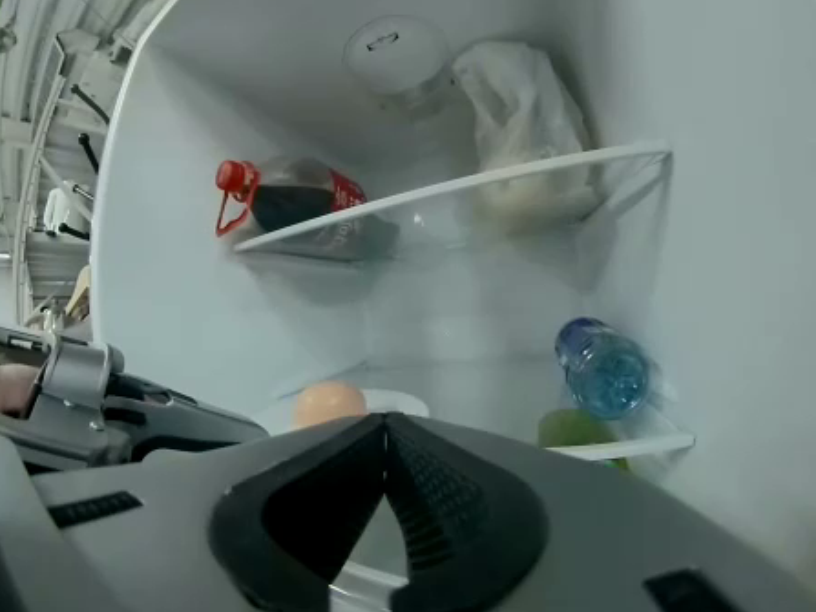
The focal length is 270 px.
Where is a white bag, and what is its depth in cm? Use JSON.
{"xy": [524, 116], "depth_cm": 24.2}
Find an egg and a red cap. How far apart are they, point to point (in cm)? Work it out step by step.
Egg: pixel (325, 400), depth ≈ 20.8 cm
Red cap: pixel (232, 176), depth ≈ 22.0 cm
Difference in the image plane ≈ 21.1 cm
Depth difference = 22.0 - 20.8 = 1.2 cm
Total distance = sqrt(difference in the image plane^2 + depth difference^2) = sqrt(21.1^2 + 1.2^2) = 21.1 cm
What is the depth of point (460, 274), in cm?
45.7
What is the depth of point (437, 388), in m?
0.474
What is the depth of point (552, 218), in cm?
32.4
